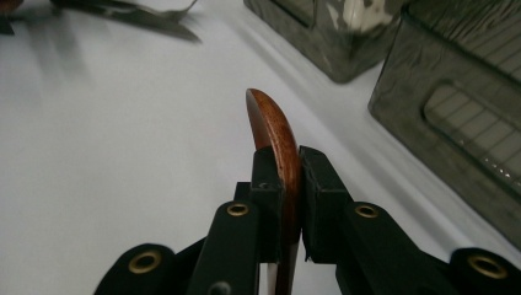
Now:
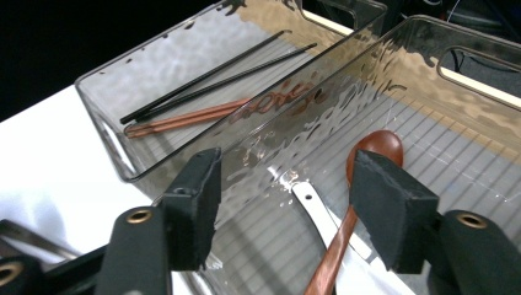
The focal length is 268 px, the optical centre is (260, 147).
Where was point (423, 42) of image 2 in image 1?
out of view
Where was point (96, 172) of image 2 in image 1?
out of view
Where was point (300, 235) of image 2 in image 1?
out of view
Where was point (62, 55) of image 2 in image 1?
out of view
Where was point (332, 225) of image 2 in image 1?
out of view
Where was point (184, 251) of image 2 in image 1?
on the gripper
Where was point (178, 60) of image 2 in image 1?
out of view
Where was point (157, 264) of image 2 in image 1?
on the gripper
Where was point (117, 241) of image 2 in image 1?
on the gripper
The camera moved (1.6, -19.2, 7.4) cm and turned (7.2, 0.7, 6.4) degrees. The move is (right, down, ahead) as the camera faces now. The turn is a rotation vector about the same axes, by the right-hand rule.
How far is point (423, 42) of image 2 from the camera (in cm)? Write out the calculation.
Same point in image 1: out of view, so can't triangulate
Depth ≈ 23.0 cm
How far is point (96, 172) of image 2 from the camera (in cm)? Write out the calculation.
Same point in image 1: out of view, so can't triangulate
Depth ≈ 28.4 cm
